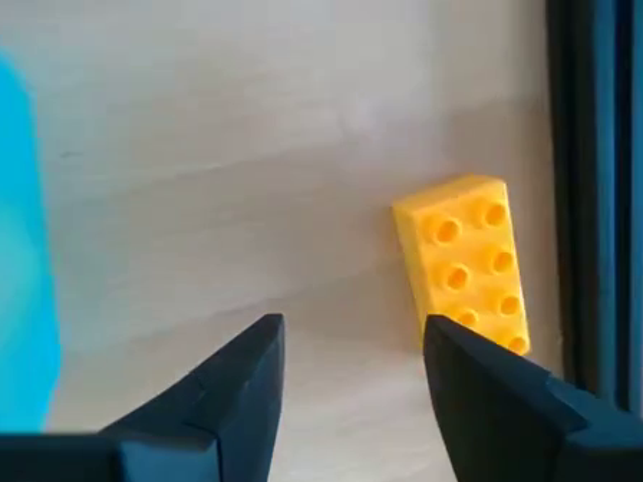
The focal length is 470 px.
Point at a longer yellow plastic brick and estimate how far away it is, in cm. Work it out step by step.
Location: (454, 228)
Edge pixels: (409, 278), (517, 262)
Apparent size = sqrt((517 - 409)^2 + (278 - 262)^2) = 109 px
Physical size ≈ 3.5 cm
Distance from the camera = focal length * physical size / apparent size = 470 * 3.5 / 109 = 15.1 cm
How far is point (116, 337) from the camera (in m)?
0.159
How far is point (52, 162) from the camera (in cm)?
13.7
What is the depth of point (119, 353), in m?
0.161
